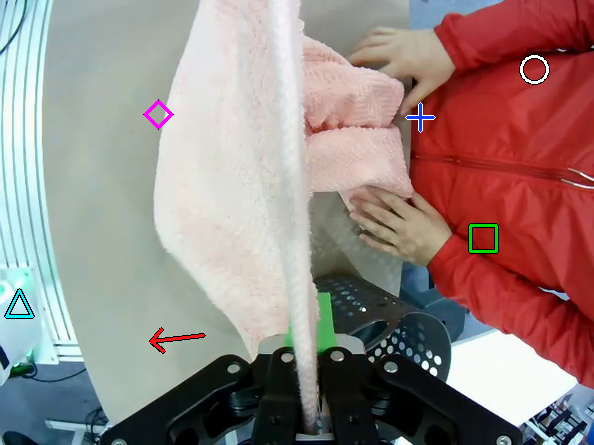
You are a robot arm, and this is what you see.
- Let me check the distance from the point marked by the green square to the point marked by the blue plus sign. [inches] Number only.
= 9.2
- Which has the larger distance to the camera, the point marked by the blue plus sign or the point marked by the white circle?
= point marked by the blue plus sign
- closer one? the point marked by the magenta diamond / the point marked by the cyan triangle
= point marked by the magenta diamond
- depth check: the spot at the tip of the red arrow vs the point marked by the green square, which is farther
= spot at the tip of the red arrow
